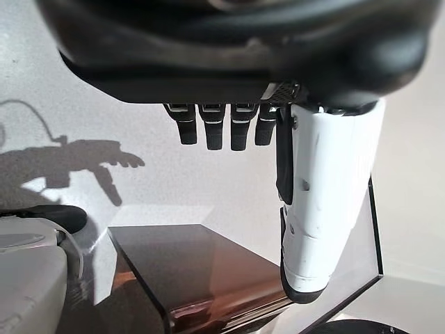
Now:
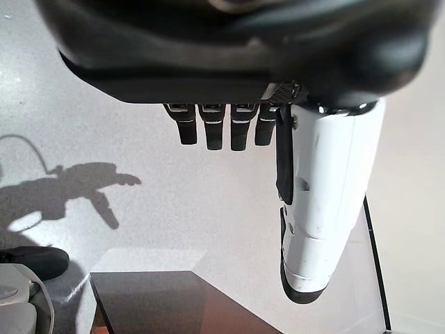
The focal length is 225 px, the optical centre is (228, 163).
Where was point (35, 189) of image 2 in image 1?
[44, 151]
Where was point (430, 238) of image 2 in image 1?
[428, 191]
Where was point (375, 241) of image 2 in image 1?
[375, 195]
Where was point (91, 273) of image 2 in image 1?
[109, 228]
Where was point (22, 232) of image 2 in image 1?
[38, 192]
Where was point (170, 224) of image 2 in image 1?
[178, 182]
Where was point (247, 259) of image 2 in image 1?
[252, 213]
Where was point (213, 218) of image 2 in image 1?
[219, 176]
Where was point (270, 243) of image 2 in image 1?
[273, 199]
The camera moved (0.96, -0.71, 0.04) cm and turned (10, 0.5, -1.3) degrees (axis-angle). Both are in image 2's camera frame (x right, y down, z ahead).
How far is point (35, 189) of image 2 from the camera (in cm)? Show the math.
Same point in image 1: (44, 151)
Lens distortion: small
With the camera's turn undone = (44, 151) rotated by (-10, -0.5, 1.3) degrees = (40, 186)
Shift in x = 40 - 35 = 5 px, too small to triangulate
Depth by eye ≈ 50.0 cm
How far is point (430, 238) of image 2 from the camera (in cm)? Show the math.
Same point in image 1: (428, 191)
Lens distortion: small
With the camera's turn undone = (428, 191) rotated by (-10, -0.5, 1.3) degrees = (431, 237)
Shift in x = 431 - 430 = 1 px, too small to triangulate
Depth by eye ≈ 126.6 cm
